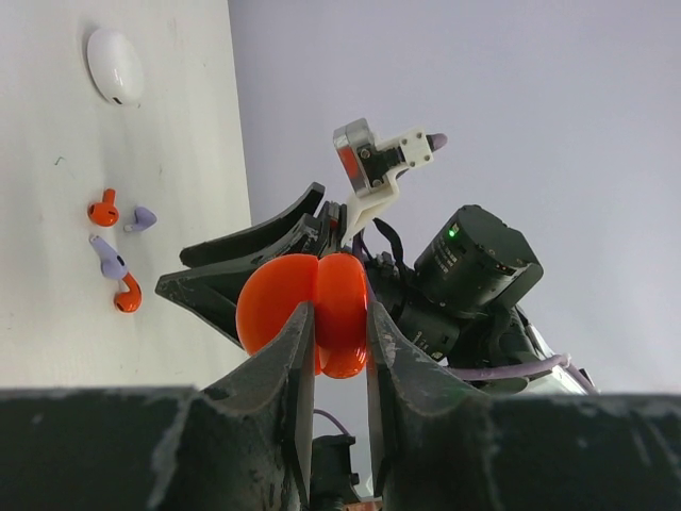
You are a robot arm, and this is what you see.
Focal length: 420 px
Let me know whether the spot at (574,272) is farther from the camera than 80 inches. No.
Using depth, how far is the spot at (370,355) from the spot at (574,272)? 33.3 inches.
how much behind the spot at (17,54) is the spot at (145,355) 4.1 inches.
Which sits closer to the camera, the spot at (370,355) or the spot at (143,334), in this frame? The spot at (370,355).
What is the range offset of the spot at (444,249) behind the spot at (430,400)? 7.7 inches.
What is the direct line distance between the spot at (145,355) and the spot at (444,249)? 9.1 inches.
